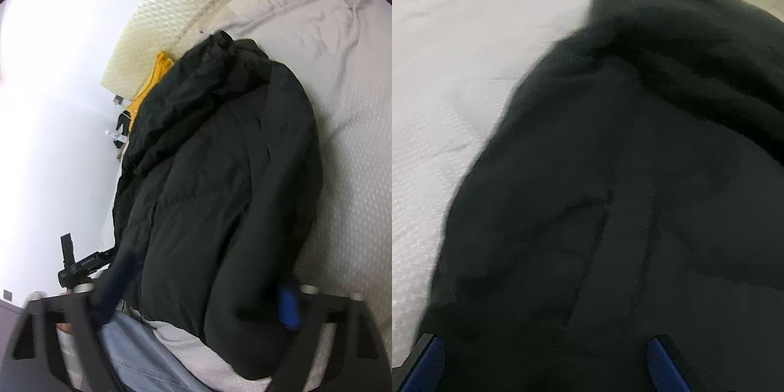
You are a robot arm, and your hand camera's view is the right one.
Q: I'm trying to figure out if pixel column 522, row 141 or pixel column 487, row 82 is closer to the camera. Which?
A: pixel column 522, row 141
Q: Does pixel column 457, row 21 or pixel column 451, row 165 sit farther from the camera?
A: pixel column 457, row 21
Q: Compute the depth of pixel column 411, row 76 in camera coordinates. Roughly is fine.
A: about 26cm
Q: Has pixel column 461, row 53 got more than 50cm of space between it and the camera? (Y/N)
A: N
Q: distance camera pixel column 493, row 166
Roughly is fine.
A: about 14cm
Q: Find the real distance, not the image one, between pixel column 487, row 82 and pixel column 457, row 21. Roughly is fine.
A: about 16cm
